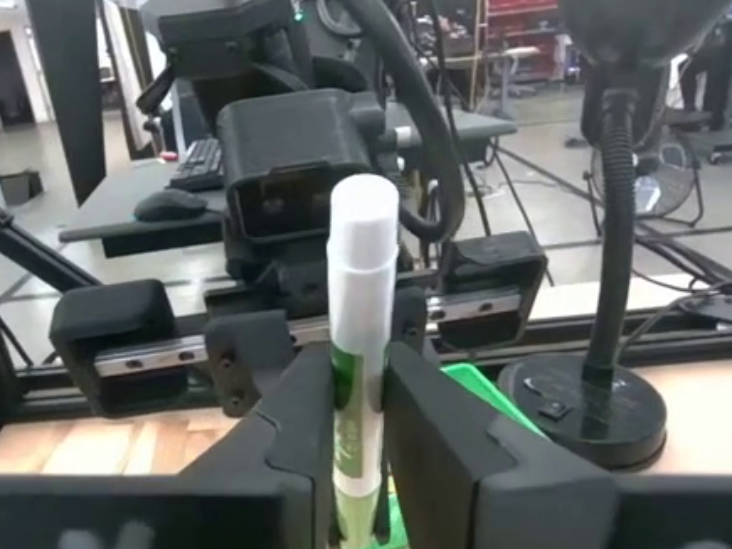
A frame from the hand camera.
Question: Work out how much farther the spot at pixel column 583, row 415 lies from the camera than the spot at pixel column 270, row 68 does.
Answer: Roughly 8.7 inches.

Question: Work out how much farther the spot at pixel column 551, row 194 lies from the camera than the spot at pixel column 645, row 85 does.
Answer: Roughly 127.6 inches.

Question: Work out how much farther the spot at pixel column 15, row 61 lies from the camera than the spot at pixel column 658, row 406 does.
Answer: Roughly 156.7 inches.

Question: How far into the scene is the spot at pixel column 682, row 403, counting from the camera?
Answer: Depth: 19.1 inches.

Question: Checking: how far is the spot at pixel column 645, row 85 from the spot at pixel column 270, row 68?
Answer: approx 14.3 inches

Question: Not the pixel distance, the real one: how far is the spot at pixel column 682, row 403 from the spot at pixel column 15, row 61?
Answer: Around 218.0 inches.

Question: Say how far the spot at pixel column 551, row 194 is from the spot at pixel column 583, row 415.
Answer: About 137.0 inches, straight-line.

